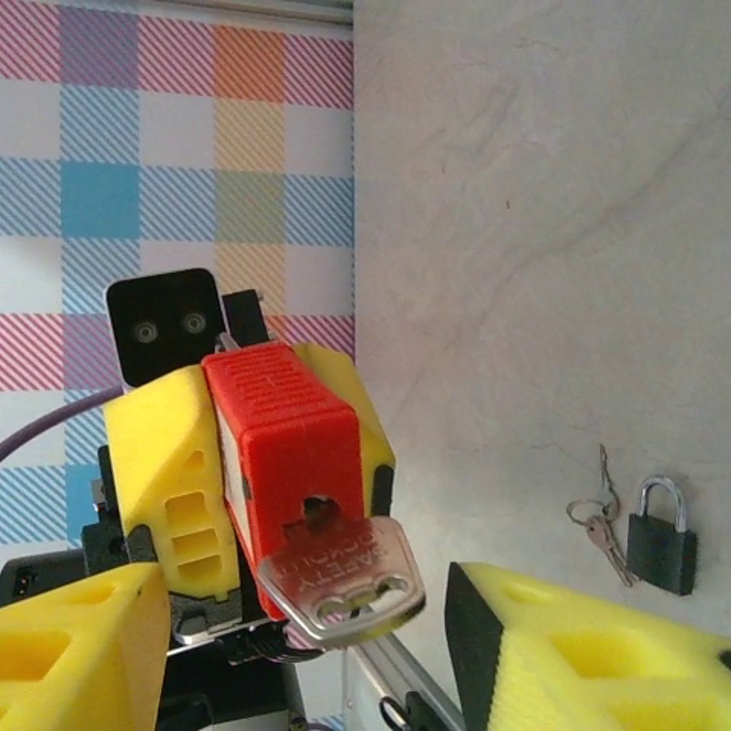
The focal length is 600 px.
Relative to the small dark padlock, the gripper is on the left.
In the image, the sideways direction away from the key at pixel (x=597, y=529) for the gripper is left.
